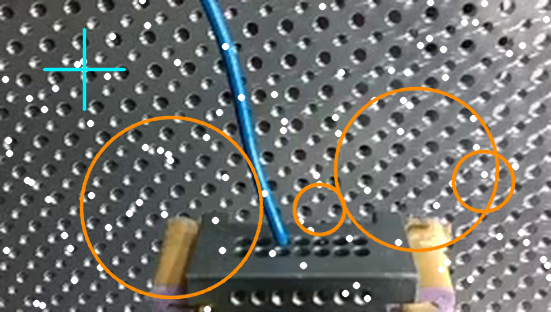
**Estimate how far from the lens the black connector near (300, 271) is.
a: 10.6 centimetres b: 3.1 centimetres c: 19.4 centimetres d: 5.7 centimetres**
a: 10.6 centimetres

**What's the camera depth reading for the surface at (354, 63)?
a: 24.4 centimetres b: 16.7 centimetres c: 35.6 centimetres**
c: 35.6 centimetres

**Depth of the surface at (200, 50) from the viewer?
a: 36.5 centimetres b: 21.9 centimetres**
a: 36.5 centimetres

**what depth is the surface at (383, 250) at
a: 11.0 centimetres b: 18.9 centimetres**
a: 11.0 centimetres

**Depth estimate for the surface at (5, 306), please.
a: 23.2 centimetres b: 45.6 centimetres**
b: 45.6 centimetres

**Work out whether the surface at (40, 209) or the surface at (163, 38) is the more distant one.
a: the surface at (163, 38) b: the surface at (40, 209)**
b: the surface at (40, 209)

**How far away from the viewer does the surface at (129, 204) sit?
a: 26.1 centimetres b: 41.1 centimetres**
b: 41.1 centimetres

